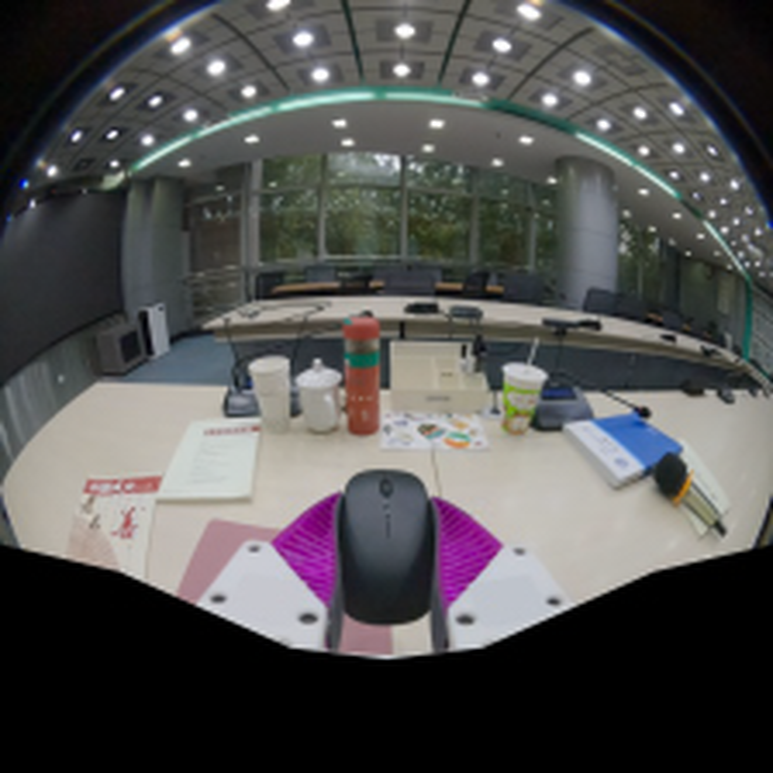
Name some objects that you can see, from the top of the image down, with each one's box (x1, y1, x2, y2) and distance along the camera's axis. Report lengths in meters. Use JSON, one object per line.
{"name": "red thermos bottle", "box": [342, 317, 380, 435], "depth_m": 0.517}
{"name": "black microphone", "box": [221, 317, 259, 418], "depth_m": 0.642}
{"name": "beige storage box", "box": [390, 342, 490, 414], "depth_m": 0.697}
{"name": "white lidded mug", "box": [248, 355, 290, 435], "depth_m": 0.533}
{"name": "white lidded mug", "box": [297, 359, 342, 431], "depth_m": 0.541}
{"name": "green and white drink cup", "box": [504, 362, 549, 435], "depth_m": 0.528}
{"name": "colorful sticker sheet", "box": [380, 411, 490, 452], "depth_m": 0.595}
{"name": "blue and white book", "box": [562, 414, 683, 487], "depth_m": 0.459}
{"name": "white paper document", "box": [159, 418, 262, 500], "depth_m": 0.472}

